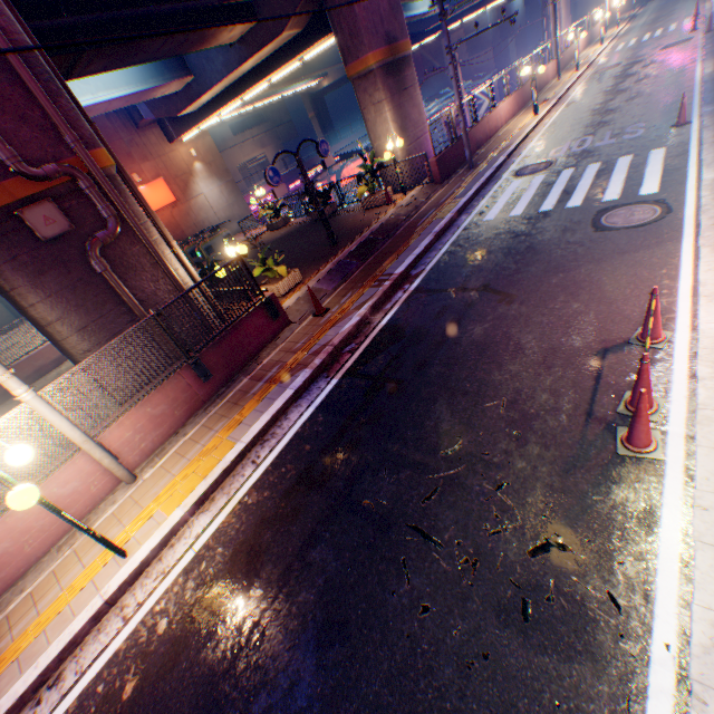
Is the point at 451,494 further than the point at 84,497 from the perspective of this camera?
No

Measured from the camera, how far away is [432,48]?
152 feet

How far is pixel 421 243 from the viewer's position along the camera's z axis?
10.7m

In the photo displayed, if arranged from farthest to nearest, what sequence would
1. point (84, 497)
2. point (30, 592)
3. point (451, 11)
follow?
point (451, 11), point (84, 497), point (30, 592)

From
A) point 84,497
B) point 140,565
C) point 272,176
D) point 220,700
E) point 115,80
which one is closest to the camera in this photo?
point 220,700

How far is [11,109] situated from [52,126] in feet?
1.83

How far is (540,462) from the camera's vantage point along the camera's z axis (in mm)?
4293

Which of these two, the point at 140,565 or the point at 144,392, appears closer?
the point at 140,565

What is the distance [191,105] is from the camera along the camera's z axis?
18922 mm

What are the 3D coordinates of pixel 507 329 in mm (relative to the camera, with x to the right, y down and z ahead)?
(2706, -493, 6438)

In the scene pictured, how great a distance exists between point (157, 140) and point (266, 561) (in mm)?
28019

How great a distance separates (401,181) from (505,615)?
16.4m

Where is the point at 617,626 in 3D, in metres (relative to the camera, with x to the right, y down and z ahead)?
(2.16, 2.24, 2.96)

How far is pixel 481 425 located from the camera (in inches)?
198

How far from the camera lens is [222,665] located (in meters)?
3.87

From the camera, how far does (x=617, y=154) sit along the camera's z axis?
10.9 meters

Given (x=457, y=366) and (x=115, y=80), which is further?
(x=115, y=80)

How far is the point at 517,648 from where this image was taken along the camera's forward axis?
10.1ft

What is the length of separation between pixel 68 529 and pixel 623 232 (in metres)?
12.0

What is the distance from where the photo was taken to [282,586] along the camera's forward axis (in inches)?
169

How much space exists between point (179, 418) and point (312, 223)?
12935mm

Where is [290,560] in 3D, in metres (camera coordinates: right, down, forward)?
(-0.84, 2.58, 4.52)

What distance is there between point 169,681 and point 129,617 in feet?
4.07
